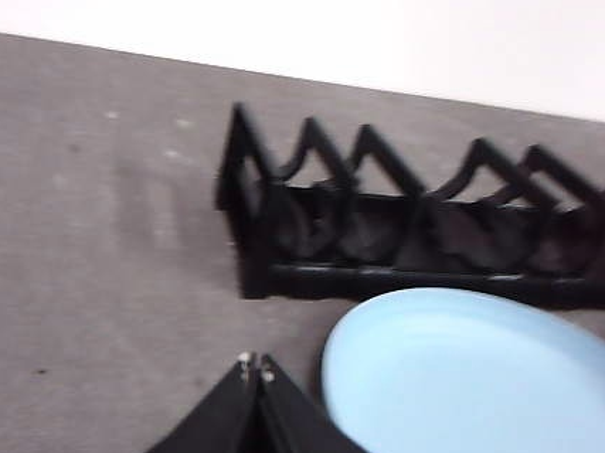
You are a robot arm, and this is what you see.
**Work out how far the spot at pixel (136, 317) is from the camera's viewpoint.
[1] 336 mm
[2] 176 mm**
1

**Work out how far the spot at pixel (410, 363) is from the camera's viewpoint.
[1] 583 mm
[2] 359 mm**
2

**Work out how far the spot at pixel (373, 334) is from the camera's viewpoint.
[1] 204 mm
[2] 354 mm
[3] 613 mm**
2

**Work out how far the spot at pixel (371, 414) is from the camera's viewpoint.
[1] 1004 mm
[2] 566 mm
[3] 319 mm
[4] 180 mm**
3

